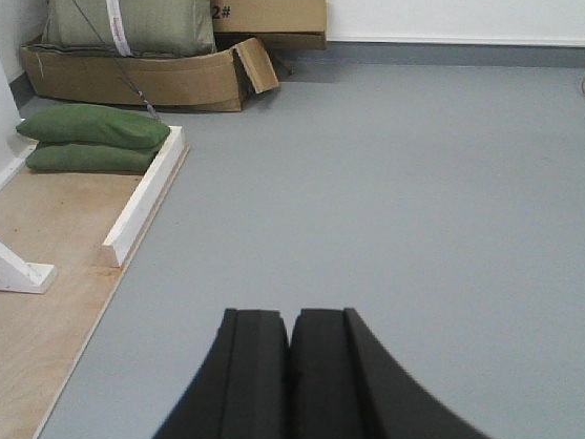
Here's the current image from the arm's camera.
Question: How much farther into the scene does the grey floor located at column 427, row 184 lie than point column 186, row 354?
Answer: 1.8 feet

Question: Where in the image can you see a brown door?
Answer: not visible

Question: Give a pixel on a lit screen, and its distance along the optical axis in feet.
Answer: can't see any lit screen

